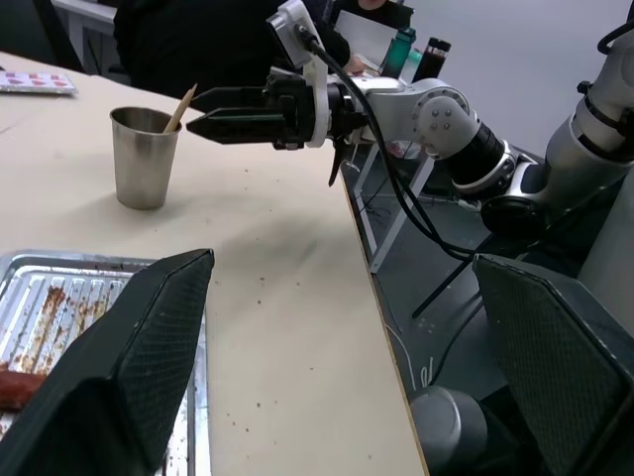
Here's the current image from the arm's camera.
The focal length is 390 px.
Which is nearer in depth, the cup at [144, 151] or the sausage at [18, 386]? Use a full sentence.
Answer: Out of the cup at [144, 151] and the sausage at [18, 386], closest to the camera is the sausage.
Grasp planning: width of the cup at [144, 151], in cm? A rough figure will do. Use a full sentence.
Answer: The estimated width of the cup at [144, 151] is 5 centimetres.
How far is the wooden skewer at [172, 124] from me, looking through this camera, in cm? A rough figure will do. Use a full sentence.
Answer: From the viewpoint of this photo, the wooden skewer at [172, 124] is 37 centimetres away.
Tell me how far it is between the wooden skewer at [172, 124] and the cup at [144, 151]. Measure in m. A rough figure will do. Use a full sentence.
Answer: Going straight from the wooden skewer at [172, 124] to the cup at [144, 151] covers 0.04 metres.
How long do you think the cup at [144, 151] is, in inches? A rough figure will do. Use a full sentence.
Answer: From one end to the other, the cup at [144, 151] is roughly 4 inches.
